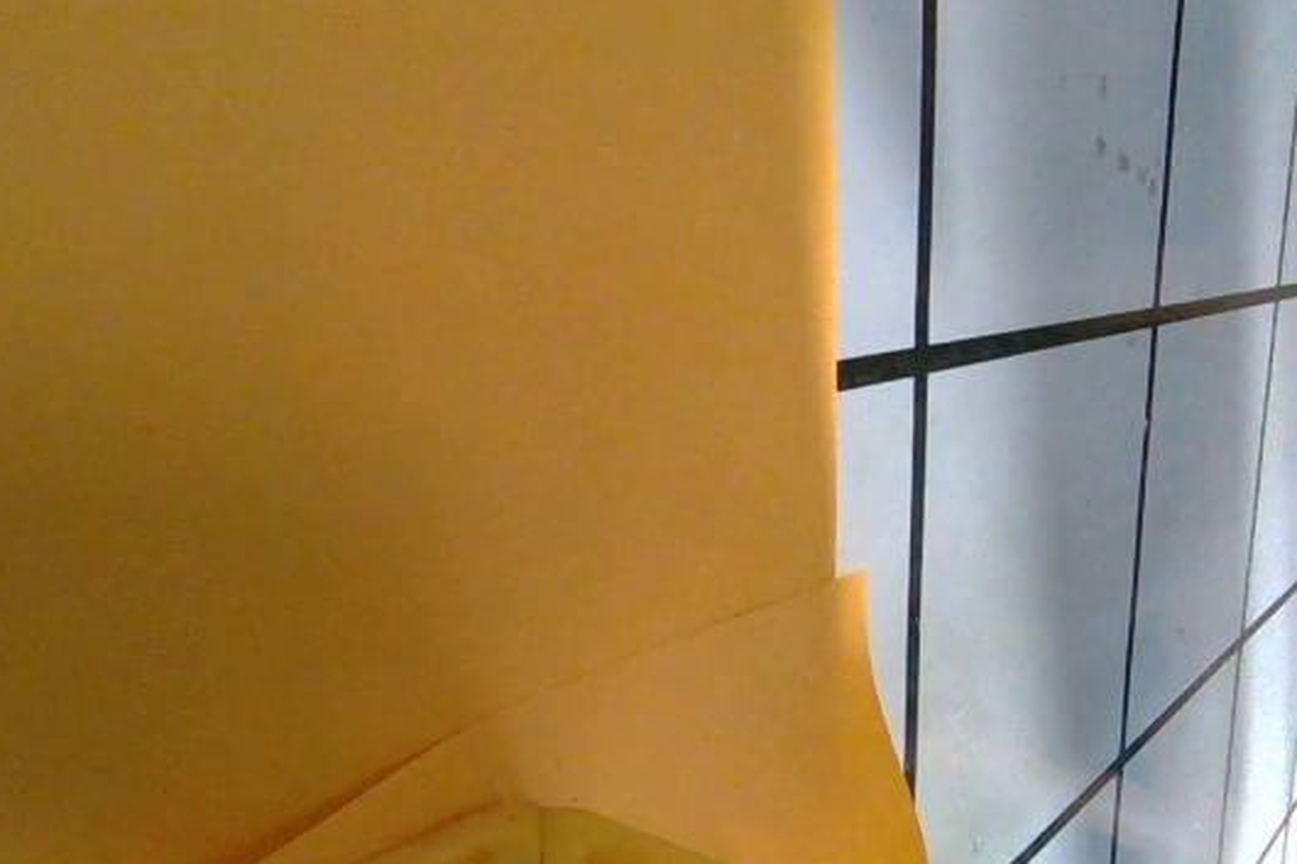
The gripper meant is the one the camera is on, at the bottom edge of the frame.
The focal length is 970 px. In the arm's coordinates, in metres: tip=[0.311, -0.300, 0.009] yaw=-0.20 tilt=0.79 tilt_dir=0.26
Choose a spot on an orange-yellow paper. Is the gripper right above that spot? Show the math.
Orange-yellow paper: pixel (304, 304)
Going straight down, the gripper lands at: (519, 852)
Offset right in the picture ~ -0.023 m
Offset up in the picture ~ 0.052 m
Picture right, in the arm's axes = (cos(yaw), sin(yaw)) = (cos(-0.20), sin(-0.20)) = (0.980, -0.199)
Picture up, in the arm's axes = (-sin(yaw), cos(yaw)) = (0.199, 0.980)
Move = offset right * picture right + offset up * picture up = -0.023 * (0.980, -0.199) + 0.052 * (0.199, 0.980) = (-0.012, 0.056) m
New position = tip + move = (0.311, -0.300) + (-0.012, 0.056) = (0.299, -0.244) m
Distance to move = sqrt((-0.012)**2 + 0.056**2) = 0.057 m
Lined up (within 0.02 m)? 0.057 >= 0.02, so no
